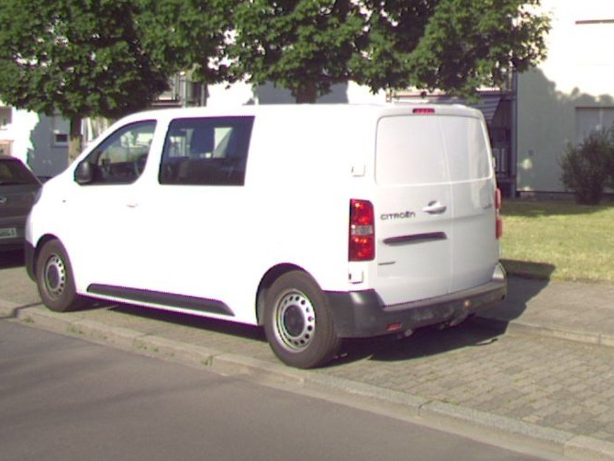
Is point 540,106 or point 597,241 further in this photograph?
point 540,106

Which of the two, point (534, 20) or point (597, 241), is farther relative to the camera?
point (534, 20)

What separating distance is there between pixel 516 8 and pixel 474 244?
7155 millimetres

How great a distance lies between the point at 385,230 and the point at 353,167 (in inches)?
19.1

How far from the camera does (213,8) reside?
1395 cm

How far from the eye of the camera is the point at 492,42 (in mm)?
14352

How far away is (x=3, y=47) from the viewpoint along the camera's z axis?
22.7 m

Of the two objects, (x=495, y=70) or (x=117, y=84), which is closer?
(x=495, y=70)

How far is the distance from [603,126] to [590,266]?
20.0 m

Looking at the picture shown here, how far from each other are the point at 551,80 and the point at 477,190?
23525mm

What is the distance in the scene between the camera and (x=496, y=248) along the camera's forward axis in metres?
7.27

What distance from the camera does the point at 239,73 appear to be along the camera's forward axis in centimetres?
1490

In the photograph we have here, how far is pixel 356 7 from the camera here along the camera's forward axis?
1563 cm

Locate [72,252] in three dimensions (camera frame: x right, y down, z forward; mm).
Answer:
(-2080, 171, 8547)

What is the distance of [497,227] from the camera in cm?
729

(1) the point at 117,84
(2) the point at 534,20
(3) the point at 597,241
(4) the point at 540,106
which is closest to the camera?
(3) the point at 597,241

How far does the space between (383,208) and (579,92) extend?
79.9ft

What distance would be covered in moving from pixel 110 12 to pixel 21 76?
107 inches

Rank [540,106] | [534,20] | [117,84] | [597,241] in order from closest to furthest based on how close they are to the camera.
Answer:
1. [597,241]
2. [534,20]
3. [117,84]
4. [540,106]

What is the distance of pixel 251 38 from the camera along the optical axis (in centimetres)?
1427

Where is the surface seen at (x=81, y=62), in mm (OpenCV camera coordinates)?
(-5471, -4005, 22684)

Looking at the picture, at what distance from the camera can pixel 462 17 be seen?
43.6 feet

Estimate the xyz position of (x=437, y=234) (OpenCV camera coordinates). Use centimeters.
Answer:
(96, 3, 660)
